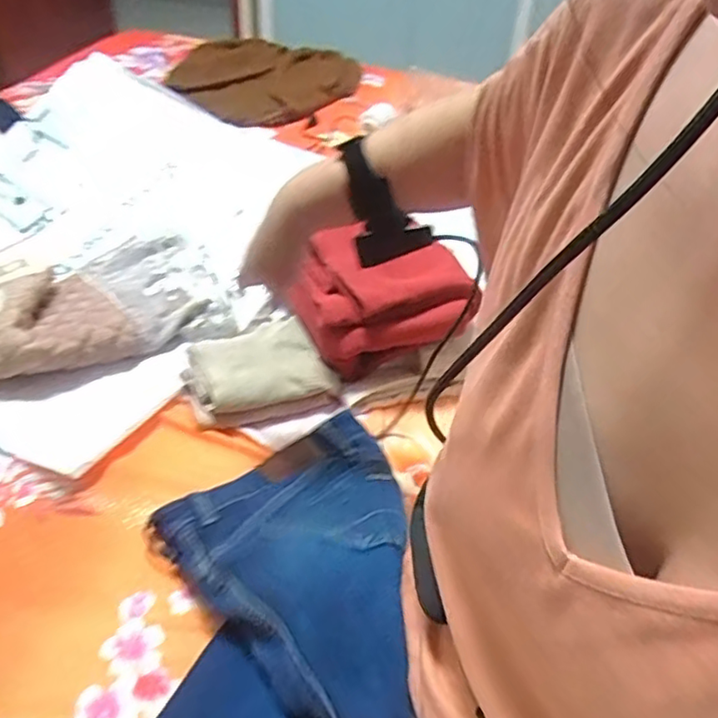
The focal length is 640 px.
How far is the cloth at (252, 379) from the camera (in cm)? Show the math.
Endpoints: (197, 418), (339, 377)
Actual size ≈ 17.8 cm
Size in the image = √((339 − 197)² + (418 − 377)²) = 148 px
Distance from the camera = focal length × actual size ÷ size in the image = 640 × 17.8 ÷ 148 = 77.0 cm
